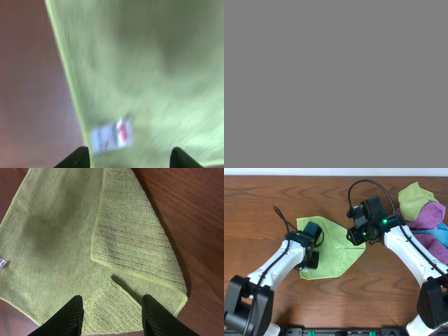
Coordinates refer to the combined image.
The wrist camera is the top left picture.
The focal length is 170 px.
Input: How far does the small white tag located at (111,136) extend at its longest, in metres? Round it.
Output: 0.04
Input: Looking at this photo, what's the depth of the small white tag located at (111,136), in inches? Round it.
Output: 6
